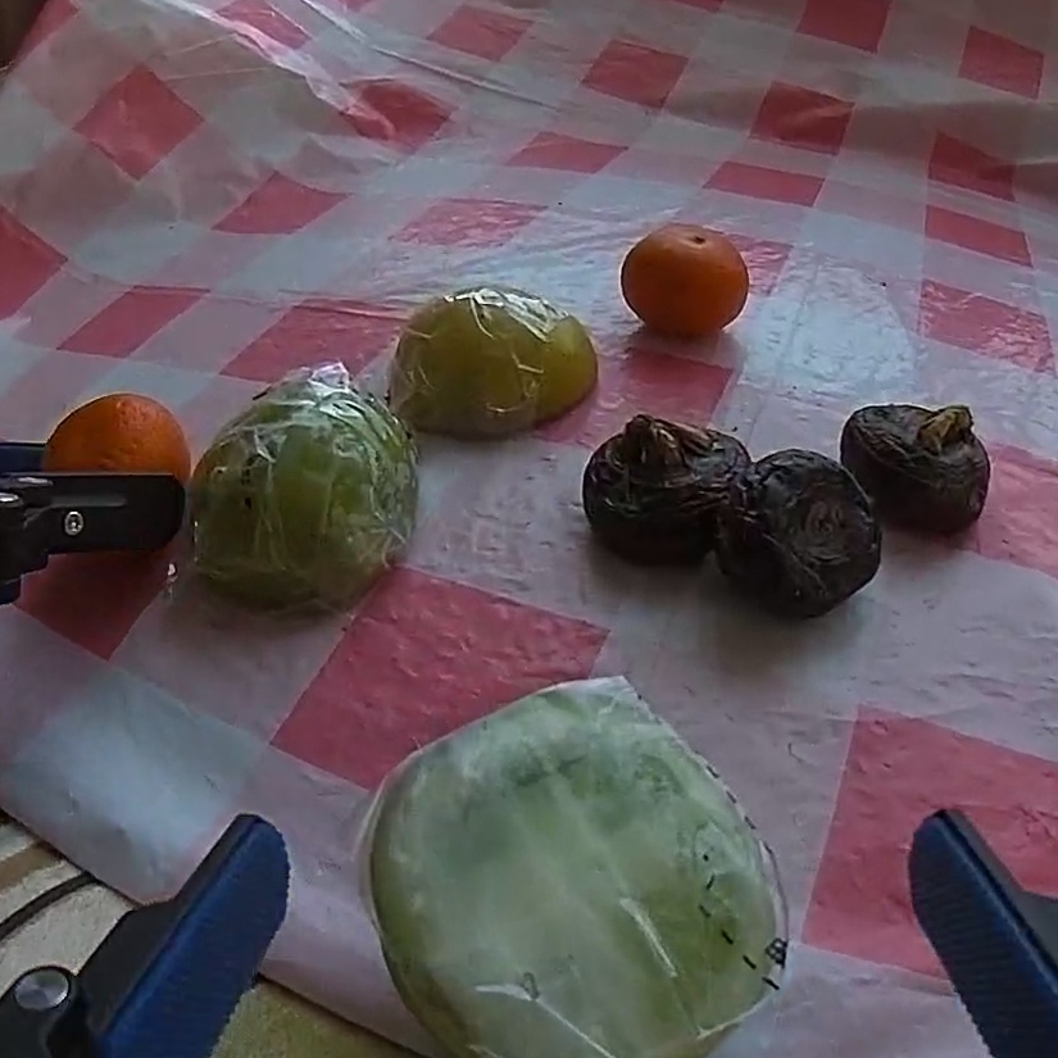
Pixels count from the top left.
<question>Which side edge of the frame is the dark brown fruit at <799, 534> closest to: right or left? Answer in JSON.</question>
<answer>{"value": "right"}</answer>
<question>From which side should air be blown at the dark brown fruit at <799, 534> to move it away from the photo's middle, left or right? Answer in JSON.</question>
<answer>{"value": "left"}</answer>
